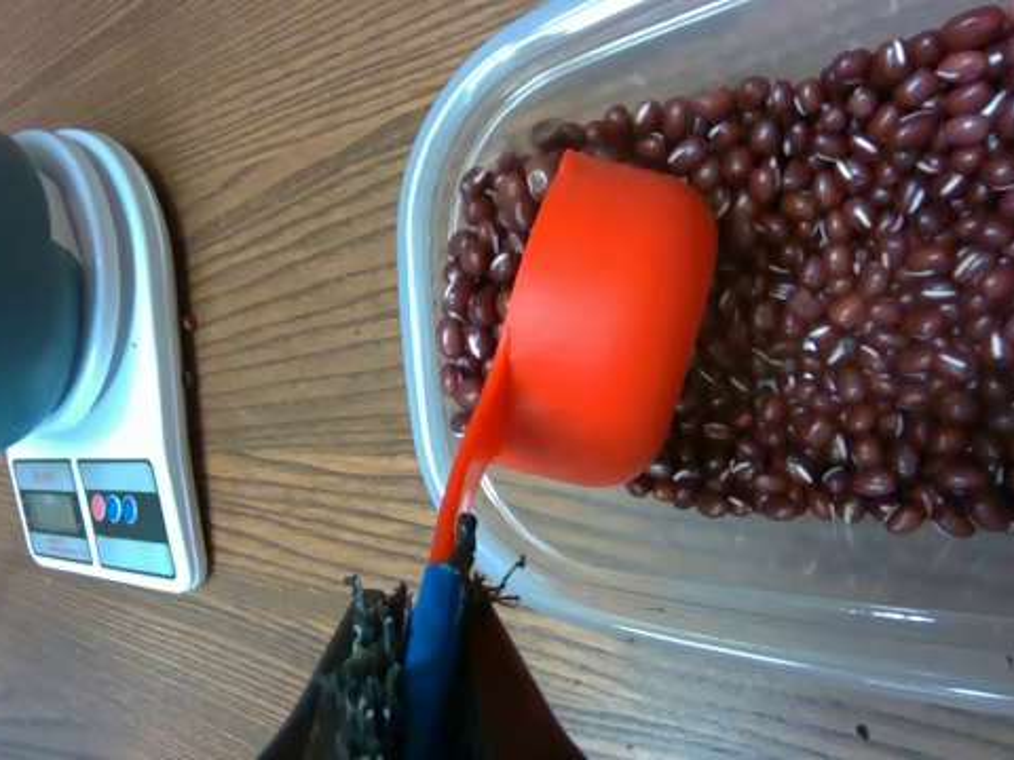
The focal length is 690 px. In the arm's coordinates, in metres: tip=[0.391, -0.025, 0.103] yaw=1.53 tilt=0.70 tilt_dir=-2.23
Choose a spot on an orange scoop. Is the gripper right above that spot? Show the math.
Orange scoop: pixel (571, 419)
Where the gripper would land: (643, 510)
Offset right in the image ≈ 0.006 m, after correcting for the viewing angle (in raw pixels, the point is left of the landing spot)
Offset up in the image ≈ 0.027 m
Image right, in the arm's axes = (cos(yaw), sin(yaw)) = (cos(1.53), sin(1.53)) = (0.041, 0.999)
Image up, in the arm's axes = (-sin(yaw), cos(yaw)) = (-0.999, 0.041)
Move = offset right × image right + offset up × image up = 0.006 × (0.041, 0.999) + 0.027 × (-0.999, 0.041) = (-0.027, 0.007) m
New position = tip + move = (0.391, -0.025) + (-0.027, 0.007) = (0.364, -0.018) m
Length of the move = √((-0.027)² + 0.007²) = 0.028 m
Lined up (within 0.02 m)? 0.028 ≥ 0.02, so no
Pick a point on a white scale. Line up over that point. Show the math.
White scale: pixel (102, 473)
Where the gripper would land: (643, 510)
Offset right in the image ≈ -0.261 m
Offset up in the image ≈ -0.024 m, after correcting for the viewing angle (in raw pixels, the point is above the landing spot)
Image right, in the arm's axes = (cos(yaw), sin(yaw)) = (cos(1.53), sin(1.53)) = (0.041, 0.999)
Image up, in the arm's axes = (-sin(yaw), cos(yaw)) = (-0.999, 0.041)
Move = offset right × image right + offset up × image up = -0.261 × (0.041, 0.999) + (-0.024) × (-0.999, 0.041) = (0.013, -0.262) m
New position = tip + move = (0.391, -0.025) + (0.013, -0.262) = (0.404, -0.287) m
Length of the move = √(0.013² + (-0.262)²) = 0.262 m
Lined up before moving (within 0.02 m)? 0.262 ≥ 0.02, so no
